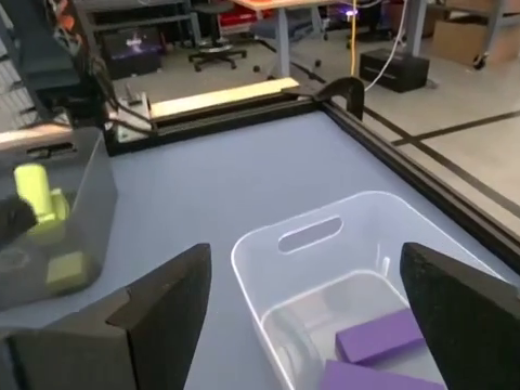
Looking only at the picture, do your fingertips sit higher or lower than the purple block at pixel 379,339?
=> Higher.
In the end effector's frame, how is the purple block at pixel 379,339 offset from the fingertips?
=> 6.5 cm to the right; 12.4 cm down; 9.7 cm forward.
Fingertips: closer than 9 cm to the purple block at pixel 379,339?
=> No.
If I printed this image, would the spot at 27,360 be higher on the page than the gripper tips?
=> No.
